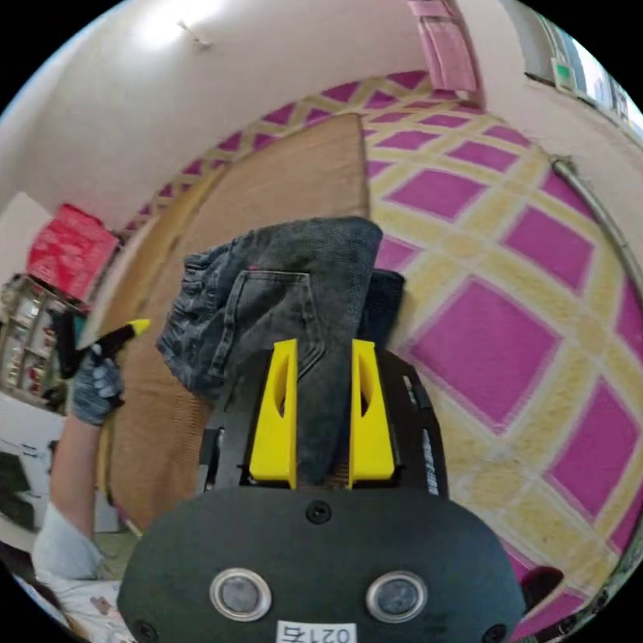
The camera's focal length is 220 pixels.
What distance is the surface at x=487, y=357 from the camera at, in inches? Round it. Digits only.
7
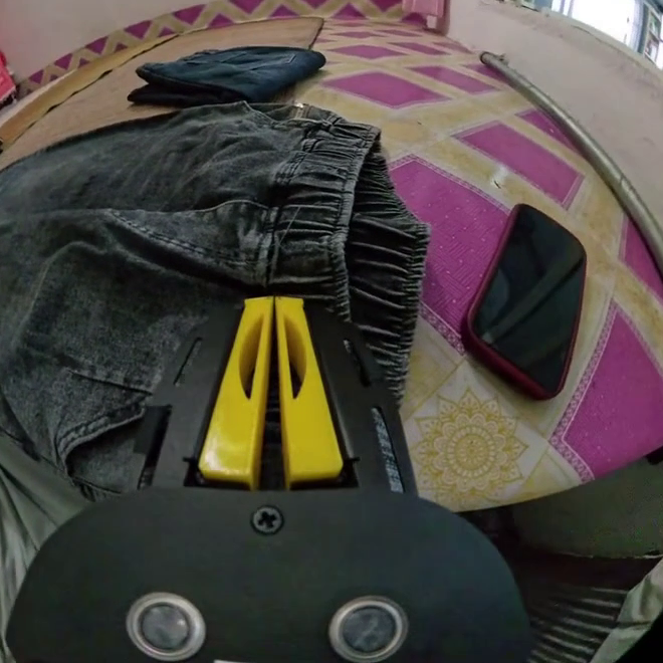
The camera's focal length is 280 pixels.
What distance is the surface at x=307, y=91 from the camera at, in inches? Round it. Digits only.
13
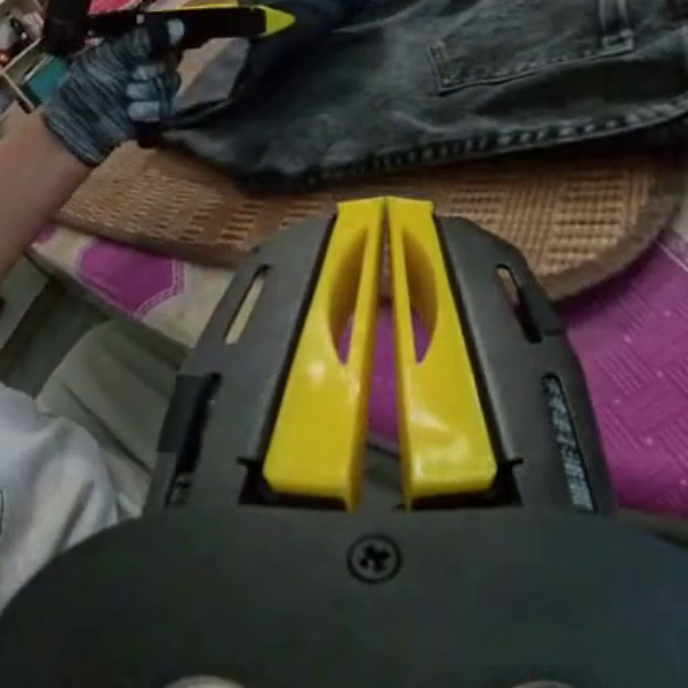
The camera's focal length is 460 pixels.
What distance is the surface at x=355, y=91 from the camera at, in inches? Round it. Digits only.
13
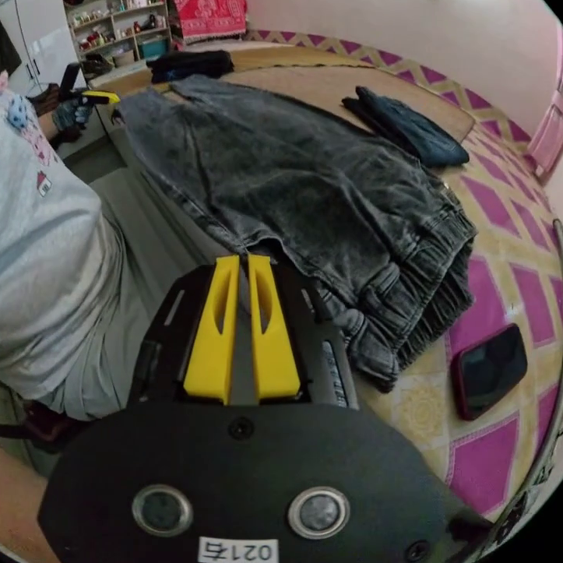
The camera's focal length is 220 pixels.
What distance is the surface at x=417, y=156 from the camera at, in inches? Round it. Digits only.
14
